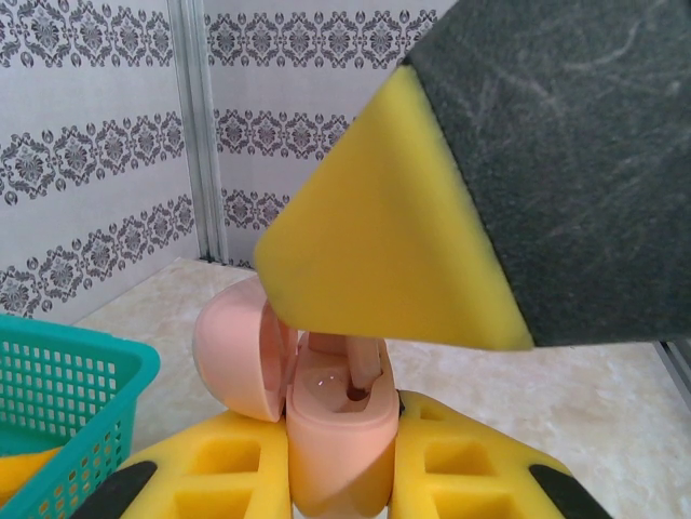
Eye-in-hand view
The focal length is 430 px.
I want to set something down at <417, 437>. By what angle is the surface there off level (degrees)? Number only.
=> 16
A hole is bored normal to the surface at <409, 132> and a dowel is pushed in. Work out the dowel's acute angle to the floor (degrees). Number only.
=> 17
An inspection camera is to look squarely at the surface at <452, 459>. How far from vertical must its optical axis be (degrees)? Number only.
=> 83
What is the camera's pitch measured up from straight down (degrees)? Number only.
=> 65
